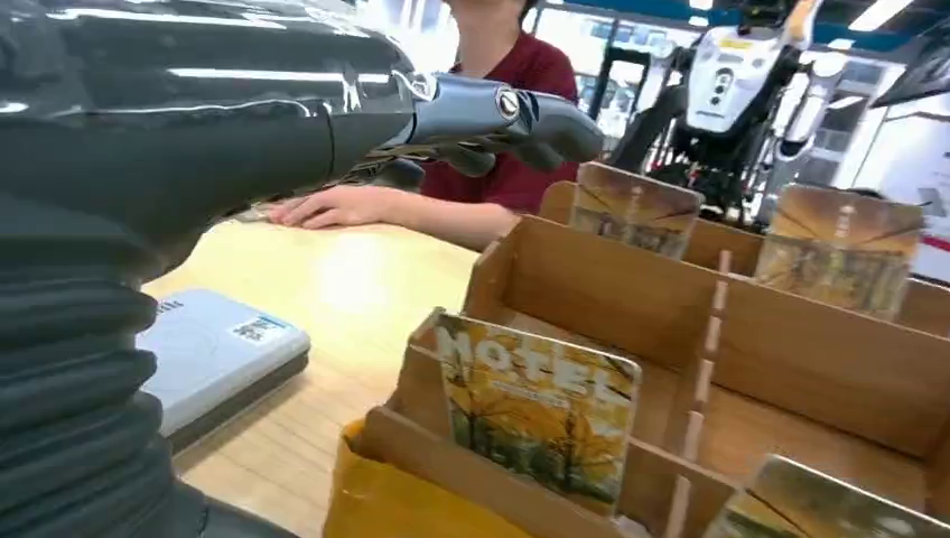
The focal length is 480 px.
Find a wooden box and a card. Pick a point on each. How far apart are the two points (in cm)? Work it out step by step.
Wooden box: at (826, 395), depth ≈ 20.3 cm
Card: at (634, 210), depth ≈ 21.7 cm
Difference across the image ≈ 11.3 cm
Depth difference = 21.7 − 20.3 = 1.4 cm
Total distance = √(difference across the image² + depth difference²) = √(11.3² + 1.4²) = 11.4 cm
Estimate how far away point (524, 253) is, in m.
0.24
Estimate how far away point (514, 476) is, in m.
0.14
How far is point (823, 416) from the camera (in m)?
0.21
